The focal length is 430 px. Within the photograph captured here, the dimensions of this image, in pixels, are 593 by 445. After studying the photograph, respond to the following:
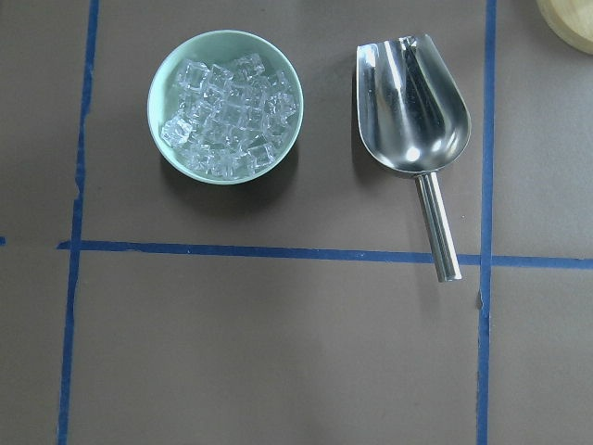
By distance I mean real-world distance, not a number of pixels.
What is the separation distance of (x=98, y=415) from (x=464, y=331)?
0.36 meters

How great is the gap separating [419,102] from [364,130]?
2.37 inches

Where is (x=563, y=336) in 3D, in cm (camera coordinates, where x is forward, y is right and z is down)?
(40.6, 25.3, 10.9)

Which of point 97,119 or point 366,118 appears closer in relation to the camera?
point 366,118

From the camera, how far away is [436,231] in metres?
0.36

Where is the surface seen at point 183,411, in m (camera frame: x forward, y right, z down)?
(0.412, -0.109, 0.183)

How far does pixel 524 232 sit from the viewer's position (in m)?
0.41

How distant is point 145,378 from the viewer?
41.4 centimetres

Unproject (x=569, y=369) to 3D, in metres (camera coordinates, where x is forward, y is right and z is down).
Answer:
(0.404, 0.257, 0.141)

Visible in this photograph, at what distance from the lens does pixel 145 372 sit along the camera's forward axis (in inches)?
16.33

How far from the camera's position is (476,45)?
423 millimetres

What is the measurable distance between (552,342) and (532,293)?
0.163 feet

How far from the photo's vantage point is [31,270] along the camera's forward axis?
1.388ft

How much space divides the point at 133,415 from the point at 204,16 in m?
0.40

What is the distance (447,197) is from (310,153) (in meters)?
0.14

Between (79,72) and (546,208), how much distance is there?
1.578 feet

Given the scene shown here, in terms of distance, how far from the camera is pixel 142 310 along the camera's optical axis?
41.8cm

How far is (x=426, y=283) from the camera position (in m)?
0.41

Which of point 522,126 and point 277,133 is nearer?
point 277,133

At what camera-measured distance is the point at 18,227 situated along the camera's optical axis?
426mm

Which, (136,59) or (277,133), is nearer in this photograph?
(277,133)
